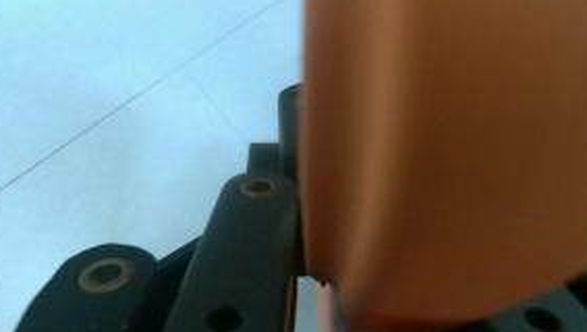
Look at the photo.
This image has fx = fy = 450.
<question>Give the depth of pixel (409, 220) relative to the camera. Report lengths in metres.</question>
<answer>0.048 metres</answer>
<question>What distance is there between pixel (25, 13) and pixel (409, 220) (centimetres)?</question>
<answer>25.5 centimetres</answer>
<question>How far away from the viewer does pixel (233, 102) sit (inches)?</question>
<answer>12.8 inches</answer>
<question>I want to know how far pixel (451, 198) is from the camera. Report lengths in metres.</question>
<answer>0.045 metres</answer>
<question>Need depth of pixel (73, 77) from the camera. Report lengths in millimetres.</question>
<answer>238 millimetres</answer>
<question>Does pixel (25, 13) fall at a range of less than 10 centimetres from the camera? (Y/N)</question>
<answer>N</answer>
